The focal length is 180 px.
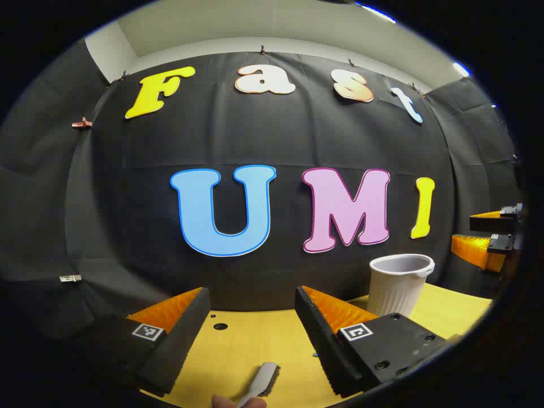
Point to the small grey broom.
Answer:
(262,378)

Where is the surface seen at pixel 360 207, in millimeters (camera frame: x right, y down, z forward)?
(334, 14, 629)

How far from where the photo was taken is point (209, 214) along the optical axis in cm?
56.3

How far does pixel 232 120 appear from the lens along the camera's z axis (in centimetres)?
58.6

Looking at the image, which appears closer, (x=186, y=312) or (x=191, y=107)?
(x=186, y=312)

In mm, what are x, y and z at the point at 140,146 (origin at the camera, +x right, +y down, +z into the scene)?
(-500, -261, 535)

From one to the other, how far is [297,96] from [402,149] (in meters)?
0.564

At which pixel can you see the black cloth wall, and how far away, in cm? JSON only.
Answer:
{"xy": [117, 226], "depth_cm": 51.5}

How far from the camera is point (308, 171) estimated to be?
611mm

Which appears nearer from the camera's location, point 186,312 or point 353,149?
point 186,312

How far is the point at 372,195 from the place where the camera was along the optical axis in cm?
63.9

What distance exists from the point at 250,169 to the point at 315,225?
309 millimetres

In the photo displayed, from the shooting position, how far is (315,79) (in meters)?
0.652

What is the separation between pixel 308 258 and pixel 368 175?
429 millimetres

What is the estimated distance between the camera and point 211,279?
0.574 meters

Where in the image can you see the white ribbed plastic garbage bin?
(398, 283)

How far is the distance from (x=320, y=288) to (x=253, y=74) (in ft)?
3.510

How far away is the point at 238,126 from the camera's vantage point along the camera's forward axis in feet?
1.926

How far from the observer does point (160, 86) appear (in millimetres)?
567
